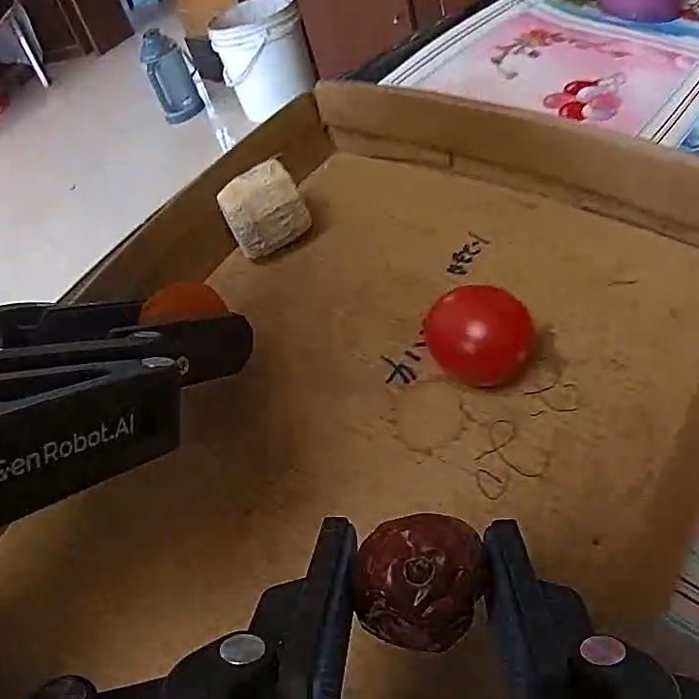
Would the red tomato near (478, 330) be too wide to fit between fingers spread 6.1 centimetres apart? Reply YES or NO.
NO

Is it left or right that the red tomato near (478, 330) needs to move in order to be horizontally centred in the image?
left

